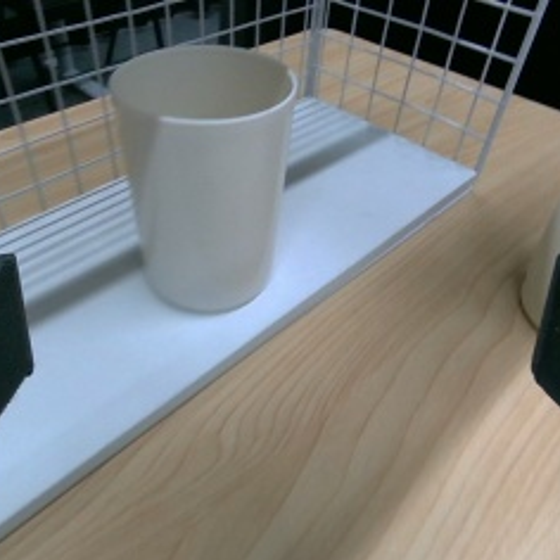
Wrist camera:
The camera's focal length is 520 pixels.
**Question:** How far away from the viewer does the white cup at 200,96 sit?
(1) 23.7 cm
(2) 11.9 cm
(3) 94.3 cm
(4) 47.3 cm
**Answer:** (1) 23.7 cm

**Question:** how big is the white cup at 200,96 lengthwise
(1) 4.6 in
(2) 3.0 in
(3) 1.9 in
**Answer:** (1) 4.6 in

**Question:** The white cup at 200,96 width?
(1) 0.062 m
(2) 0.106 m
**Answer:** (1) 0.062 m

